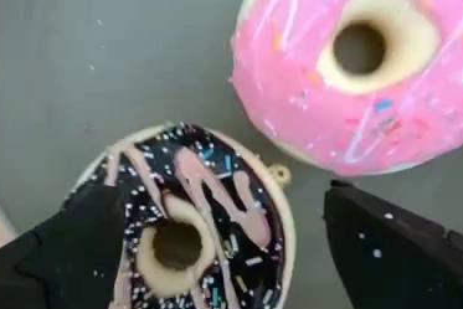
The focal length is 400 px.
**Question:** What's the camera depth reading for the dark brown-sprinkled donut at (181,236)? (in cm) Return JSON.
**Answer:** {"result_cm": 13}

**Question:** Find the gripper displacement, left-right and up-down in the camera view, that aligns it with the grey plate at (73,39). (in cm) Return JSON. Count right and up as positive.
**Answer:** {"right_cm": -6, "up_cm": 3}

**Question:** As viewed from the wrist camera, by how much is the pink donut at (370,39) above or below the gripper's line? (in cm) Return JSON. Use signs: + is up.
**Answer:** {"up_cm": 4}

